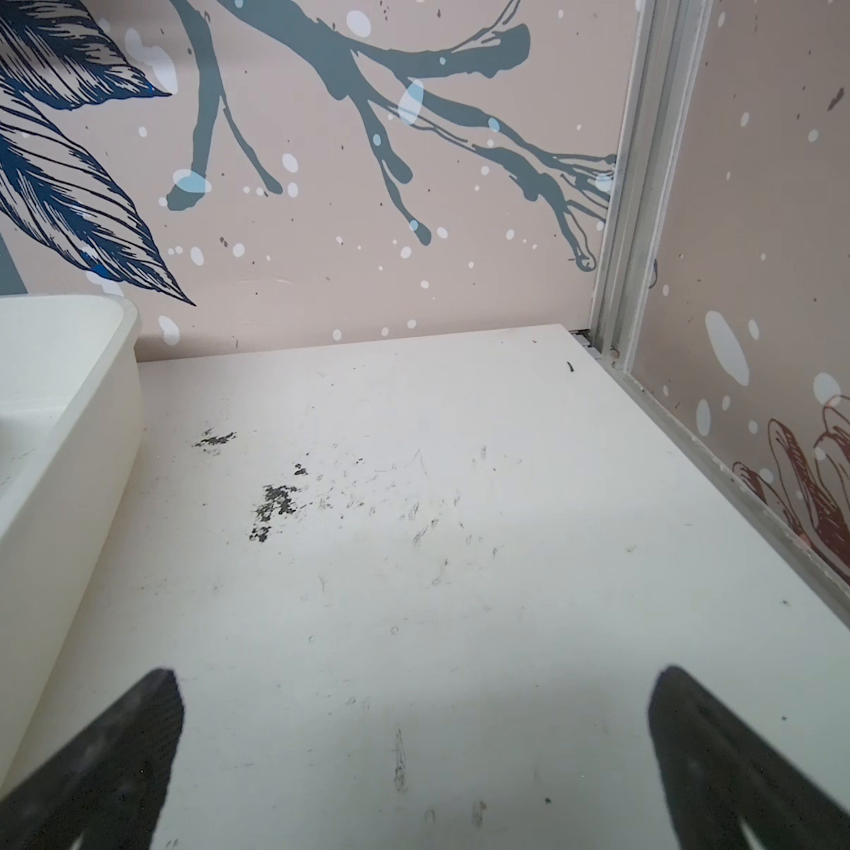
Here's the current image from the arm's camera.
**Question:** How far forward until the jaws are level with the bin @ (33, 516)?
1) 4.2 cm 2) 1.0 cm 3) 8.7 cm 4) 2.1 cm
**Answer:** 3

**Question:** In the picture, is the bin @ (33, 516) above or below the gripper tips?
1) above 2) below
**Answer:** 1

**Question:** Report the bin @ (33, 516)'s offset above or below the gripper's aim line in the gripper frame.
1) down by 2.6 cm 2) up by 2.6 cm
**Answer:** 1

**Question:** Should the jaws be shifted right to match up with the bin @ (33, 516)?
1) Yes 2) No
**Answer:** 2

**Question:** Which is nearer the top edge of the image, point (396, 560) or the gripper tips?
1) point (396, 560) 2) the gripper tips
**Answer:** 1

